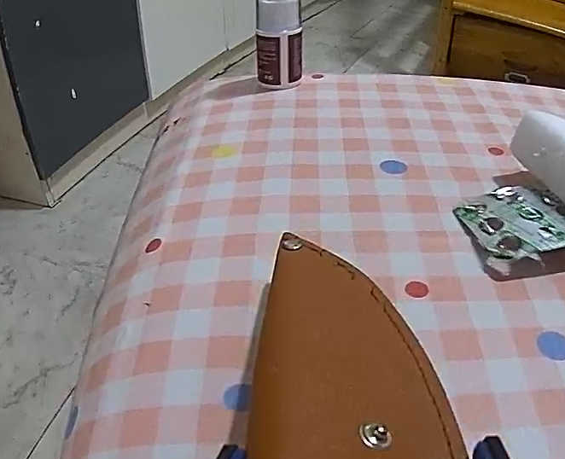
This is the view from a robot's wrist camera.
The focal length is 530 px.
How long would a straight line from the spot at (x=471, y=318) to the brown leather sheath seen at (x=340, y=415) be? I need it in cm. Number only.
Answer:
9.9
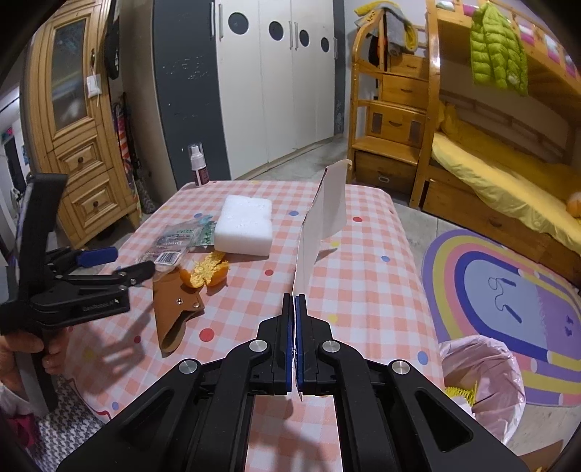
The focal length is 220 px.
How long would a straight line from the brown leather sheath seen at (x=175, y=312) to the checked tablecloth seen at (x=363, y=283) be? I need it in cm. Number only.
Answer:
19.7
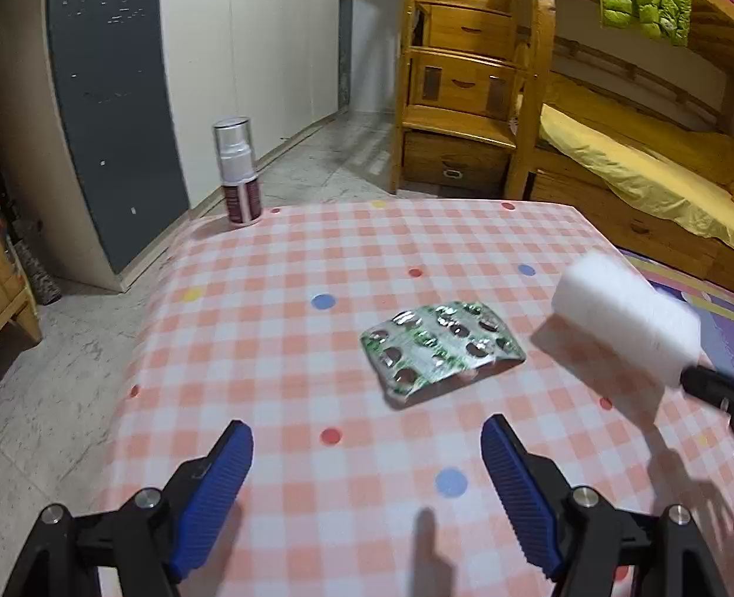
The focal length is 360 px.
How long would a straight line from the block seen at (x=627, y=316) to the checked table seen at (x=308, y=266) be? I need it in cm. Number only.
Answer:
21.6
